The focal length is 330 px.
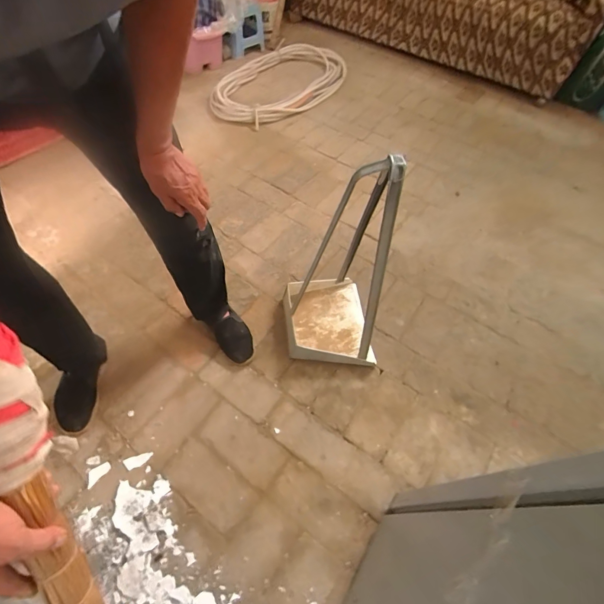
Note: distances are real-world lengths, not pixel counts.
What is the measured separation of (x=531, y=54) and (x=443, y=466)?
7.784ft

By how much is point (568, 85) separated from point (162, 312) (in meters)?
2.485

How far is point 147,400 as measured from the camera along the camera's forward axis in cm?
89.1

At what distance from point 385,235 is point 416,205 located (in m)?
0.914

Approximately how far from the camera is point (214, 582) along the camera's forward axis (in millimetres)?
698

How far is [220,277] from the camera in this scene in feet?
2.833

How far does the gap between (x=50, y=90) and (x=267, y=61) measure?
2.160 m

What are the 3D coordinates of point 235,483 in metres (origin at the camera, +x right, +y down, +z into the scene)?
(-0.170, 0.458, 0.809)

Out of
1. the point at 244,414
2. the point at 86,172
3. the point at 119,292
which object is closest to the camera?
the point at 244,414

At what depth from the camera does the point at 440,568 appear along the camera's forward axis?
2.265ft

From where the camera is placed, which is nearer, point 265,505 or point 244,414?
point 265,505

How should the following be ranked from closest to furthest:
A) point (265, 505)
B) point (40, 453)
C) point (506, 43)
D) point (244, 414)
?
1. point (40, 453)
2. point (265, 505)
3. point (244, 414)
4. point (506, 43)

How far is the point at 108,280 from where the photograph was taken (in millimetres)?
1103

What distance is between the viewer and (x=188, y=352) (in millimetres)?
988

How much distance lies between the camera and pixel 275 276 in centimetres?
119.1

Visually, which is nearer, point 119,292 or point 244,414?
point 244,414

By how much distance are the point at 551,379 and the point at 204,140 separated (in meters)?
1.714

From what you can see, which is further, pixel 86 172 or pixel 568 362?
pixel 86 172

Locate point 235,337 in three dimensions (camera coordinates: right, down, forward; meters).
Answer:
(-0.201, 0.108, 0.968)

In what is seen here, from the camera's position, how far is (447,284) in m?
1.298

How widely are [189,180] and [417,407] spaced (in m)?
0.838

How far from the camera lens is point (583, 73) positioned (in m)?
1.884

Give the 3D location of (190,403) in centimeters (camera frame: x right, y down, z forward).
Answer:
(-31.5, 28.5, 90.2)
